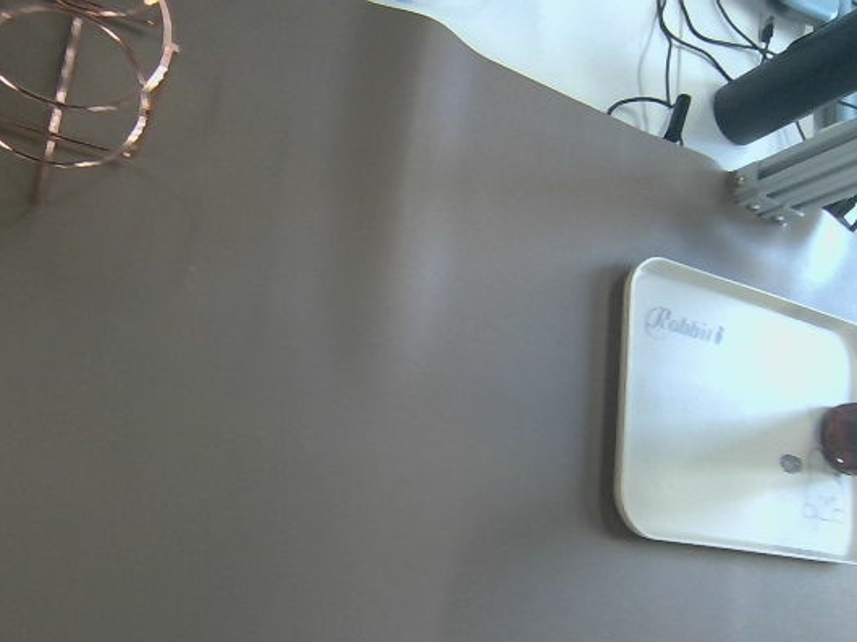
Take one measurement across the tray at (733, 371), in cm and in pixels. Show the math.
True size ≈ 22.3 cm
Edge pixels: (734, 548), (746, 287)
Size in the image = sqrt((746 - 734)^2 + (548 - 287)^2) = 261 px
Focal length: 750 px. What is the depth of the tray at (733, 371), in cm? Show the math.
Distance from the camera = focal length * true size / size in the image = 750 * 22.3 / 261 = 64.1 cm
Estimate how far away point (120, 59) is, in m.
0.449
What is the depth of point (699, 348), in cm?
61.8
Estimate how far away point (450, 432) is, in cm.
50.9
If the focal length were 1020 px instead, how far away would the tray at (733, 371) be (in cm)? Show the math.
Distance from the camera = focal length * true size / size in the image = 1020 * 22.3 / 261 = 87.1 cm
